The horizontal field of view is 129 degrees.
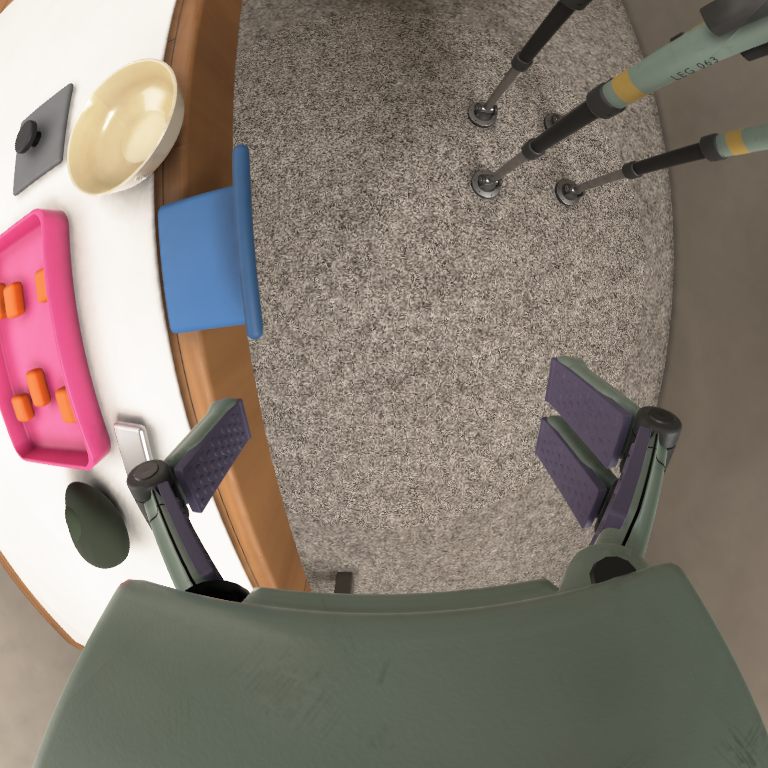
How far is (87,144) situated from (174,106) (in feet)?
0.494

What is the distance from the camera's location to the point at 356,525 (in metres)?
1.327

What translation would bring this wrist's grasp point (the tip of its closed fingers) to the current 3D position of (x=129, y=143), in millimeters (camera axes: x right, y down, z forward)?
(-298, -289, 112)

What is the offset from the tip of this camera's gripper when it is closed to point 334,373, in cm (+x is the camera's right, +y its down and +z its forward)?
(-16.7, -4.6, 97.9)

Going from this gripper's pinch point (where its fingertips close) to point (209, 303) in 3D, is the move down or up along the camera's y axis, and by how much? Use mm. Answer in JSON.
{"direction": "up", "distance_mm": 91}

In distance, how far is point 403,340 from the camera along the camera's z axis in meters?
1.075

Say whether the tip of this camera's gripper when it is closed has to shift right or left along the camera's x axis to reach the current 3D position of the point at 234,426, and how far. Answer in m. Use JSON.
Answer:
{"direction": "left", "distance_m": 0.061}

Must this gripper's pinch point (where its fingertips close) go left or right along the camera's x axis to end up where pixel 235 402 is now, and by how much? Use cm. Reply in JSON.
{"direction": "left", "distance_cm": 6.2}

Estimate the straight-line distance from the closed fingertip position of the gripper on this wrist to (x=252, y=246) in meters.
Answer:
0.154

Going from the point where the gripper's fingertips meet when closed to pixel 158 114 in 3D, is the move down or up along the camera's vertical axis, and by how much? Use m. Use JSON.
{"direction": "up", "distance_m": 0.313}

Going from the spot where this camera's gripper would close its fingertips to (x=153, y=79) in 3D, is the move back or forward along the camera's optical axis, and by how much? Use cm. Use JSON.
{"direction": "forward", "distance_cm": 7.0}

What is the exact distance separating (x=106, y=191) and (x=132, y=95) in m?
0.142

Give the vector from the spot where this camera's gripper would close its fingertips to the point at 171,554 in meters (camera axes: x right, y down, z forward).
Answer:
(-0.052, 0.027, -0.070)

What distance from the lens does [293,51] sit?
72.6 centimetres

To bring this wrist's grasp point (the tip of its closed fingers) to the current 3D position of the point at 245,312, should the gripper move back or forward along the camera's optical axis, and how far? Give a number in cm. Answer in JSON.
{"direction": "forward", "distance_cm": 8.2}

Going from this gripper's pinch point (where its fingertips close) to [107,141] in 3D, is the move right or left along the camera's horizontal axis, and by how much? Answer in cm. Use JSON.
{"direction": "left", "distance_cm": 32.9}

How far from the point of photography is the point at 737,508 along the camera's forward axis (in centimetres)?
65.9

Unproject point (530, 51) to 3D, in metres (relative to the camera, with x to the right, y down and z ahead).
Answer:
(0.310, -0.704, 0.422)

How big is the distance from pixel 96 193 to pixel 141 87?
0.143m

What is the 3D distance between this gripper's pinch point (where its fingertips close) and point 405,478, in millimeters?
1173
